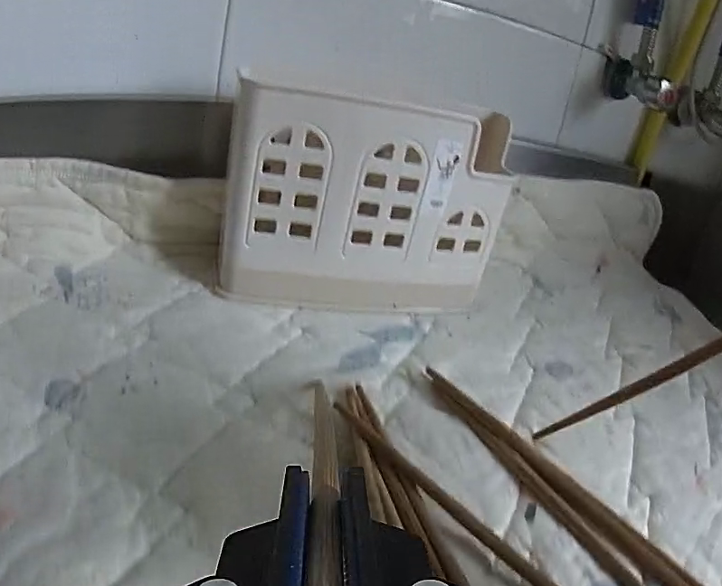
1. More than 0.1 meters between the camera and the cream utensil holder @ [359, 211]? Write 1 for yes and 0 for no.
1
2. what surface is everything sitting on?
It's all on a pale quilted cloth with faded bluish marks.
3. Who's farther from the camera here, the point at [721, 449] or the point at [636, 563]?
It would be the point at [721, 449].
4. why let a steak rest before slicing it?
Resting helps the meat keep more of its juices when you cut it.
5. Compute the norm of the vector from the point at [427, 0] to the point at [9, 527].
Just about 0.449 meters.
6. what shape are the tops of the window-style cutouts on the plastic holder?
They're rounded arches.
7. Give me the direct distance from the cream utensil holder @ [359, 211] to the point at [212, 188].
Estimated: 0.105 meters.
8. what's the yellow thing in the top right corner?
It looks like a yellow pipe or hose running down by the wall.
